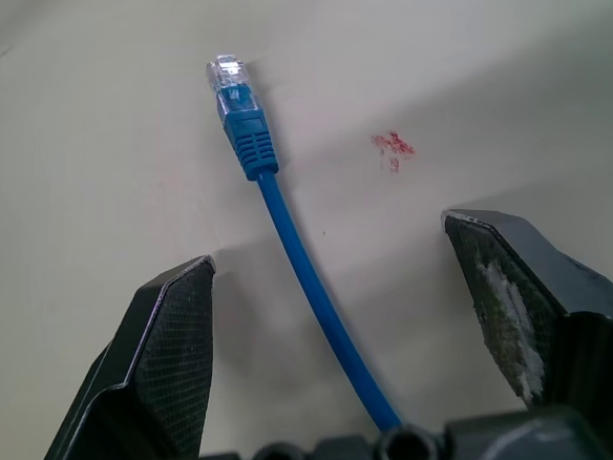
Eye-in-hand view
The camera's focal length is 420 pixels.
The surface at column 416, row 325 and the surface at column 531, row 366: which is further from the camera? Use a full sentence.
Of the pair the surface at column 416, row 325 and the surface at column 531, row 366, the one farther out is the surface at column 416, row 325.

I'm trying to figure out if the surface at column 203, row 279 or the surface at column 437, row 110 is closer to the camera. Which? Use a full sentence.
In the depth comparison of the surface at column 203, row 279 and the surface at column 437, row 110, the closer one is the surface at column 203, row 279.

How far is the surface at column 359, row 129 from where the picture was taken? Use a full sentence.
The surface at column 359, row 129 is at a depth of 117 millimeters.

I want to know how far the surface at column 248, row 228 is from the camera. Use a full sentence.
Measured from the camera, the surface at column 248, row 228 is 115 millimeters away.

